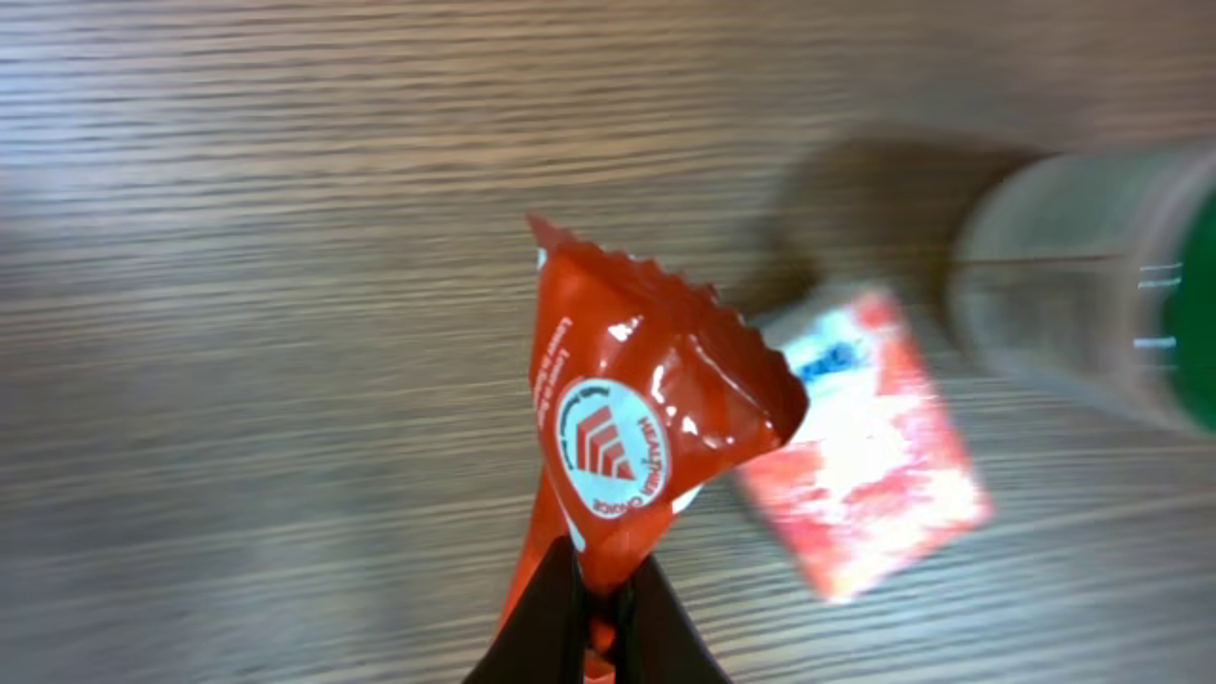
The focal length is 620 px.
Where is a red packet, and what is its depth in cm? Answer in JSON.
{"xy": [867, 493], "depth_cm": 15.7}
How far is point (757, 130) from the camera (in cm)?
16.4
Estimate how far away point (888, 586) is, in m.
0.198
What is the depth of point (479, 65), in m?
0.150
